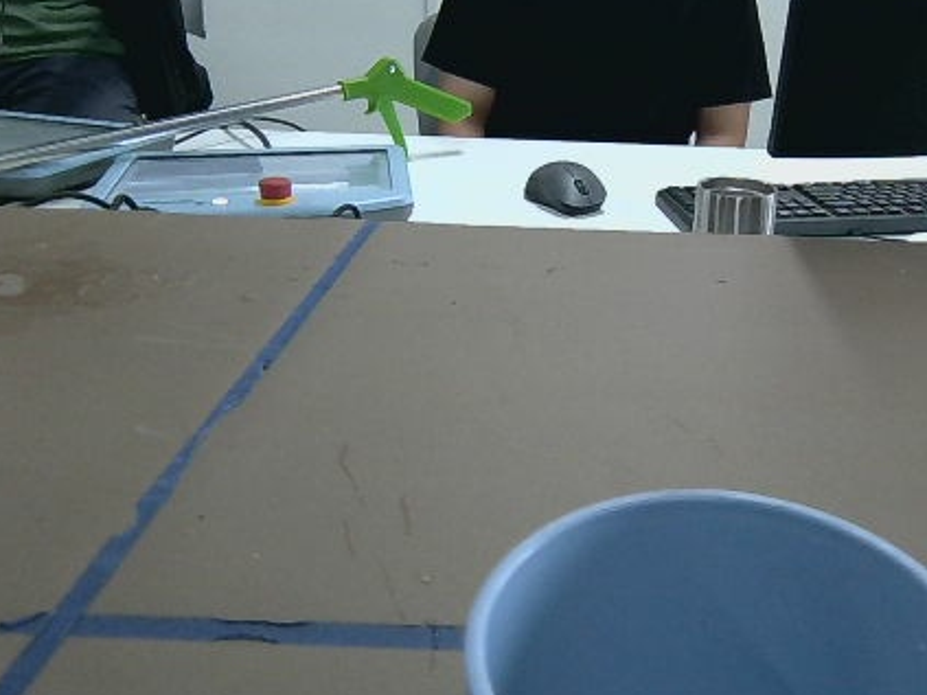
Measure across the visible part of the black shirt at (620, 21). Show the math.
Actual size ≈ 49.2 cm
Edges: (440, 15), (760, 27)
Size in pixels = √((760 − 440)² + (27 − 15)²) = 320 px
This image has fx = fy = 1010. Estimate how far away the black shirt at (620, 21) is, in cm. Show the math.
Distance from the camera = focal length × actual size / size in pixels = 1010 × 49.2 / 320 = 155.3 cm
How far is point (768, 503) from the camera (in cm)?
18.5
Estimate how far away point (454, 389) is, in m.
0.45
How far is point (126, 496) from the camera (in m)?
0.36
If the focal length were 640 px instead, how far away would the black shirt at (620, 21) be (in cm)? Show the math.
Distance from the camera = focal length × actual size / size in pixels = 640 × 49.2 / 320 = 98.4 cm
